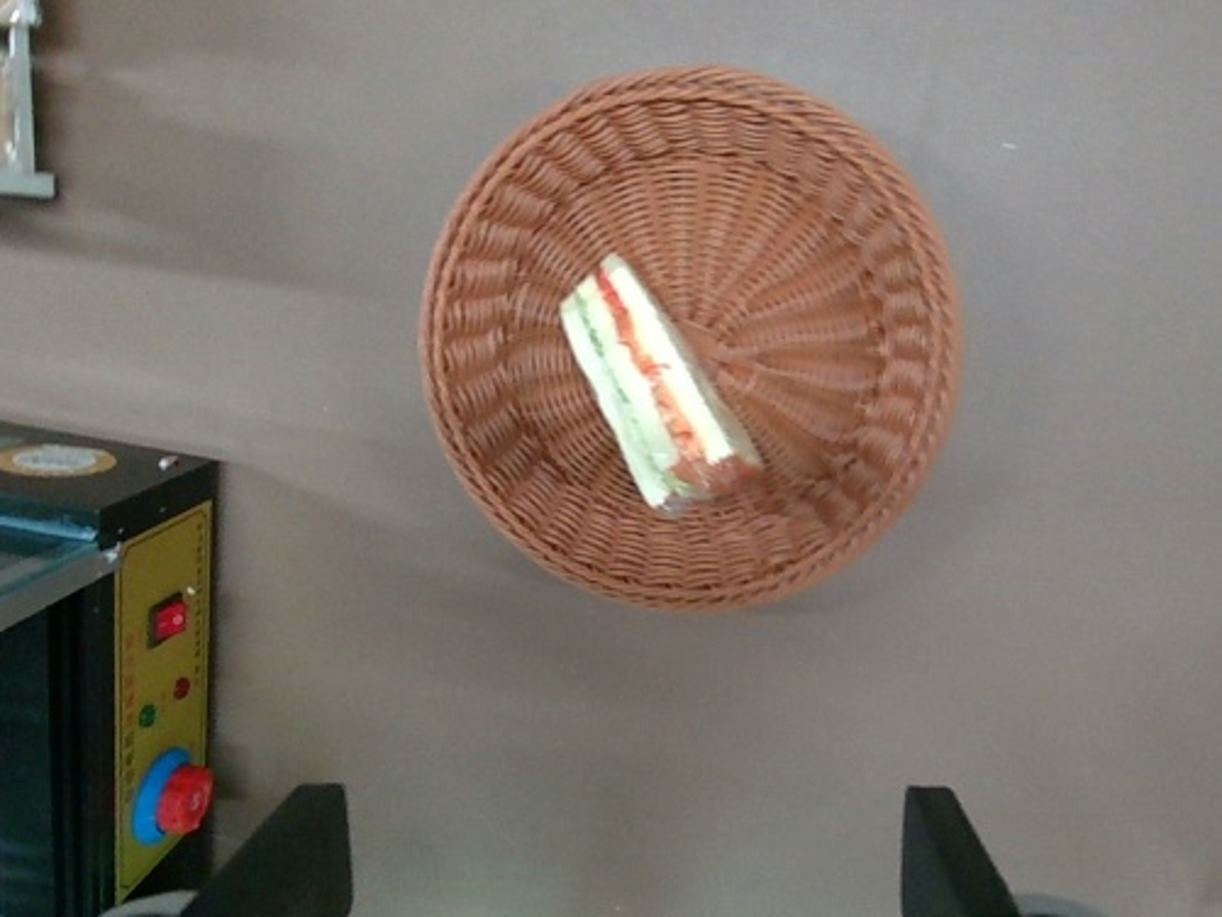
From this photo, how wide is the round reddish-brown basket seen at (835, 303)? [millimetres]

292 millimetres.

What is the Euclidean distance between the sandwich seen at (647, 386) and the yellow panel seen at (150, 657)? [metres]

0.333 metres.

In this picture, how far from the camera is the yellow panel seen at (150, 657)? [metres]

0.544 metres.

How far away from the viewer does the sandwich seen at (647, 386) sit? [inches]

19.0 inches.

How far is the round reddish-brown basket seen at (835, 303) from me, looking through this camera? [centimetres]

54.3 centimetres.

